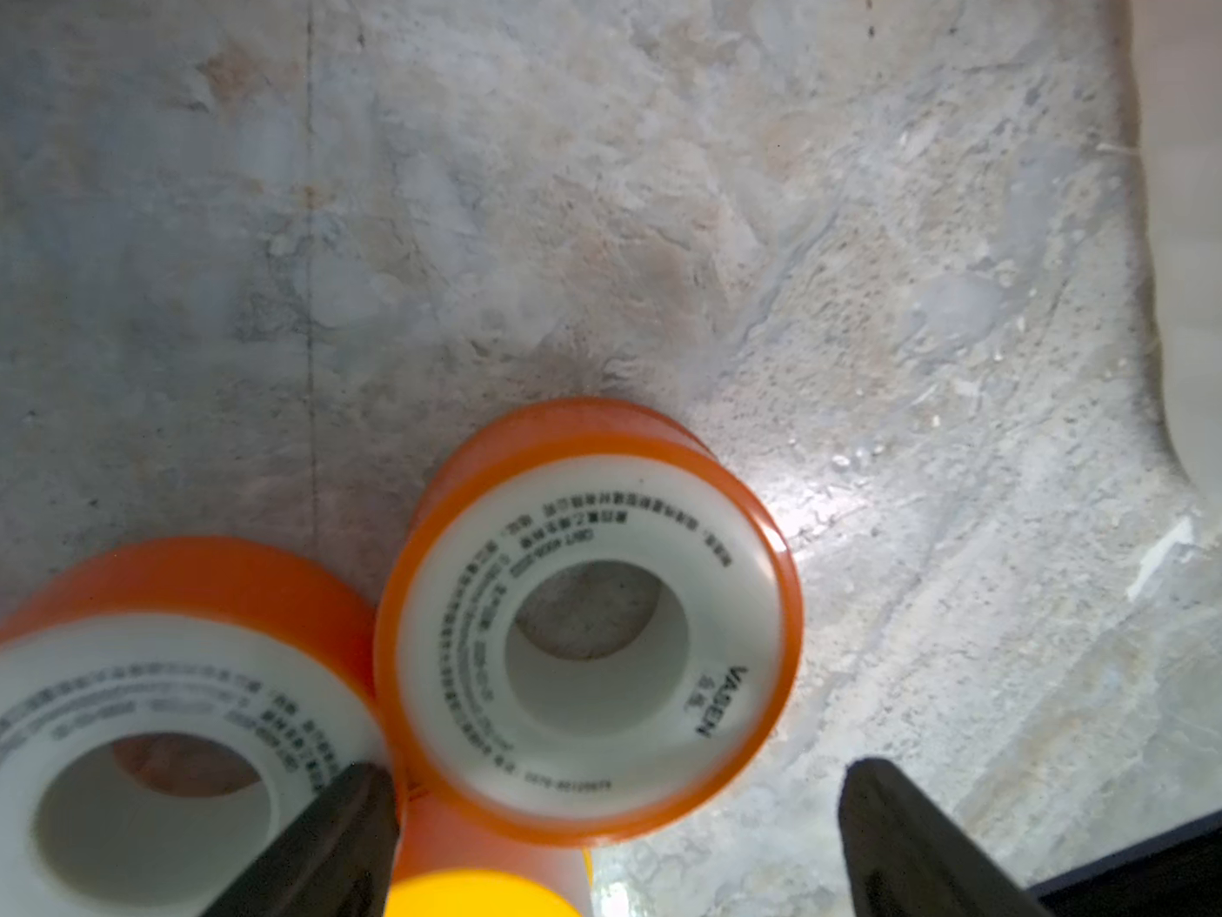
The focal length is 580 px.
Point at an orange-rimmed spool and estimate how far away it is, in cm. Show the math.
Location: (573, 753)
Opposite edges: (409, 538), (774, 720)
Span in the image = √((774 − 409)² + (720 − 538)²) = 408 px
True span ≈ 6.7 cm
Distance = focal length × true span / span in the image = 580 × 6.7 / 408 = 9.5 cm
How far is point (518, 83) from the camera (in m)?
0.10
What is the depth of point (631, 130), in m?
0.10
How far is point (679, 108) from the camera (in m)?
0.11
